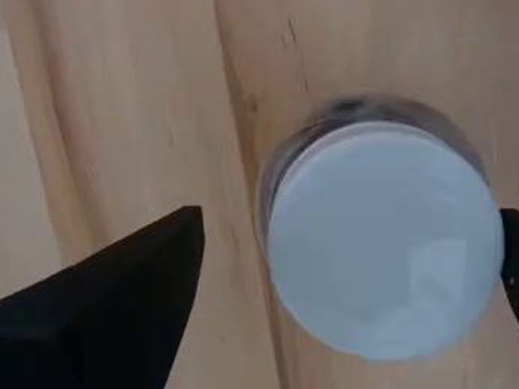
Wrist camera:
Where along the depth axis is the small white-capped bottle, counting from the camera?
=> The small white-capped bottle sits about 10 centimeters away.
